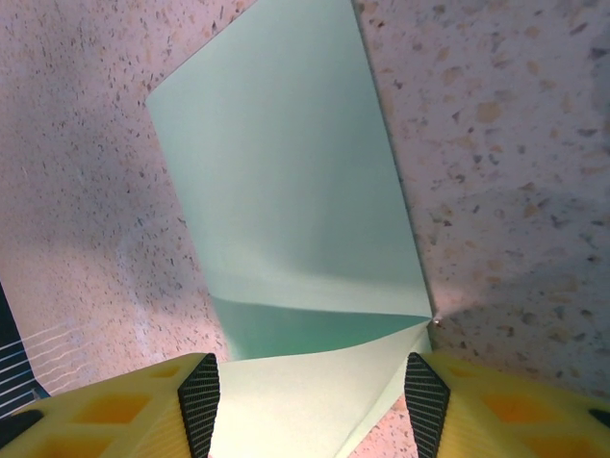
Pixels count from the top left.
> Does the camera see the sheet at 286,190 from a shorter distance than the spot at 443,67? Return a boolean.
False
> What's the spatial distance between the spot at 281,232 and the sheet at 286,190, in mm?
Measured point to point, the spot at 281,232 and the sheet at 286,190 are 14 mm apart.
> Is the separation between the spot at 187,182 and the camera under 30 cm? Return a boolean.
True
